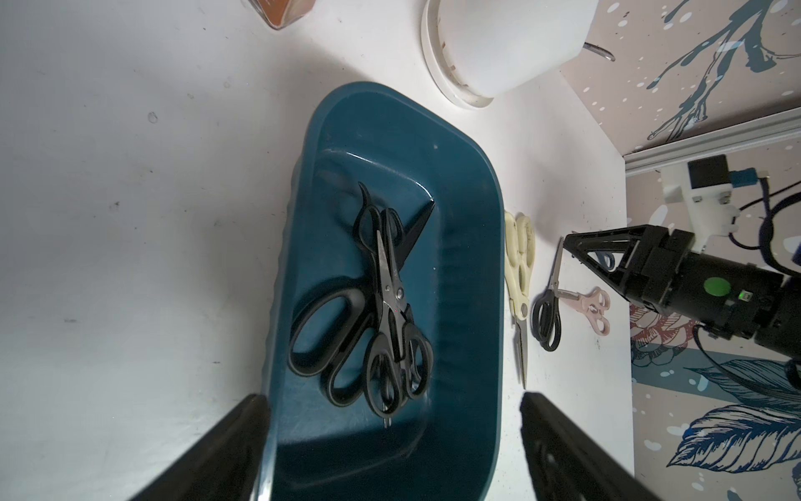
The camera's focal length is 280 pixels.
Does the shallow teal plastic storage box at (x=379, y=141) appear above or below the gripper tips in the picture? above
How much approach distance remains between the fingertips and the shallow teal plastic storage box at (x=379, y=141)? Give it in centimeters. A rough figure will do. 15 centimetres
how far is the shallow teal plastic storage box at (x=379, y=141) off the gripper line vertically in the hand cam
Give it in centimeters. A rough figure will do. 6 centimetres up
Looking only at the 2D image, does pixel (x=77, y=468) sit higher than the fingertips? no
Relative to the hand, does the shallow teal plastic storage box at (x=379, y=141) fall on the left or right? left
